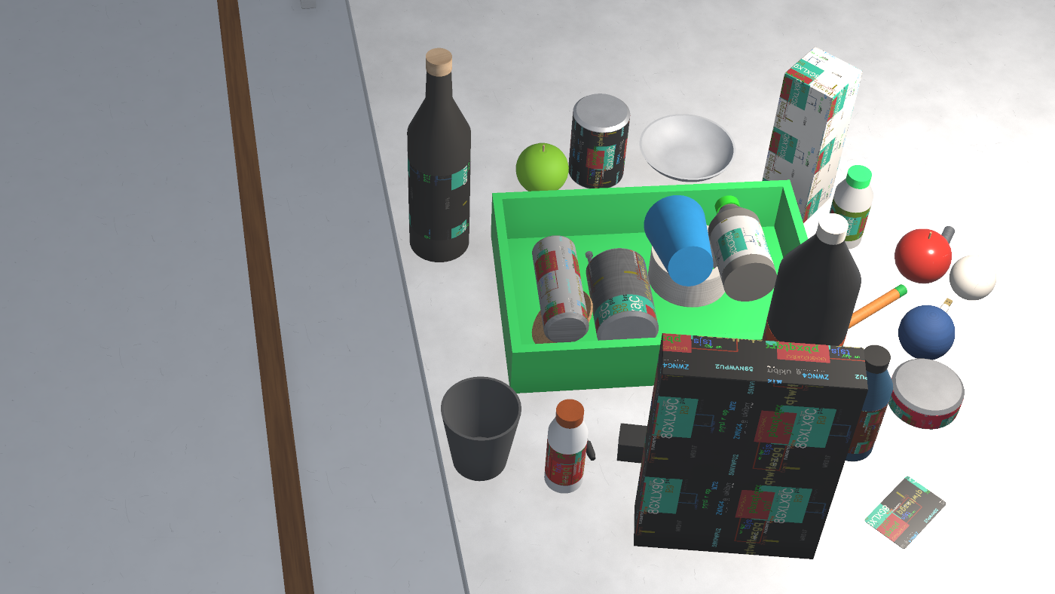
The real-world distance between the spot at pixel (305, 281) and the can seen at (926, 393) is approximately 165 centimeters.
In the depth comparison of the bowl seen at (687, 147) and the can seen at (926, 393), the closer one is the can.
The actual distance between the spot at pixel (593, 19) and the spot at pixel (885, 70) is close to 43 centimeters.
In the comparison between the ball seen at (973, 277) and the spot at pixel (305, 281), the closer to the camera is the ball seen at (973, 277).
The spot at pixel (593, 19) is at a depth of 231 centimeters.
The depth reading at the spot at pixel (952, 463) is 179 centimeters.
